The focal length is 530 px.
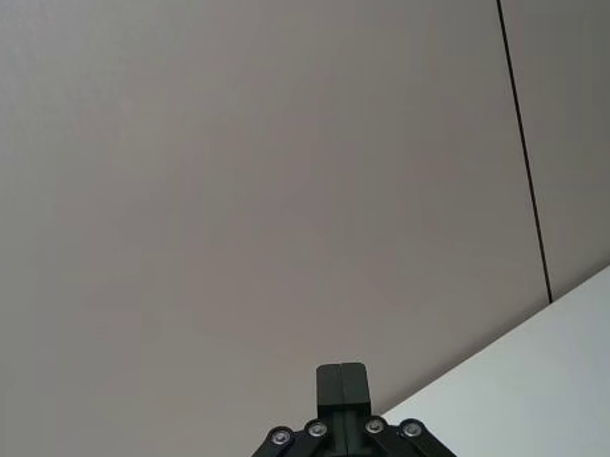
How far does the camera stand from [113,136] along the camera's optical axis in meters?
0.312

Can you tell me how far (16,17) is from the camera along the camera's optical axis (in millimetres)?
277

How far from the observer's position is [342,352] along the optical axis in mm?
420

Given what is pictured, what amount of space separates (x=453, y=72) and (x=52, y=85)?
0.978ft

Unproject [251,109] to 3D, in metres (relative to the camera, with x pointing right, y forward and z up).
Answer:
(-0.035, 0.348, 0.080)

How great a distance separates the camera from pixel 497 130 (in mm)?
454

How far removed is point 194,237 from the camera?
0.347 metres

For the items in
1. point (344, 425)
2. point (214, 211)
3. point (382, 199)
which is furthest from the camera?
point (382, 199)

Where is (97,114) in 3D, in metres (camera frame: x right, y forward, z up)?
(-0.122, 0.305, 0.067)

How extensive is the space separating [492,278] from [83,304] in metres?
0.347

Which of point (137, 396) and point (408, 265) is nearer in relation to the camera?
point (137, 396)

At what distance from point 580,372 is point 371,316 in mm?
173

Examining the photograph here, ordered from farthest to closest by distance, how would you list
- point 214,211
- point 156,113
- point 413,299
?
point 413,299 > point 214,211 > point 156,113

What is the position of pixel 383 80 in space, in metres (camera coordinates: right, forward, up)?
(0.060, 0.391, 0.113)

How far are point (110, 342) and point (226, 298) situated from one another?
7.8 centimetres

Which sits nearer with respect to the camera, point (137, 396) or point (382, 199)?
point (137, 396)

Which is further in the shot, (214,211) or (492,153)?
(492,153)

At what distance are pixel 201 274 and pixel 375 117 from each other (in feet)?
0.567

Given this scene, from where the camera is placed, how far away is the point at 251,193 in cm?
36.0

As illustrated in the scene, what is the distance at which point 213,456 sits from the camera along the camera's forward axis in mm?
384

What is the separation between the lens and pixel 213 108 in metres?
0.336

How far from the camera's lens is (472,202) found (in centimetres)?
45.5

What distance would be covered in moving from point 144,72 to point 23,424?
0.734 ft
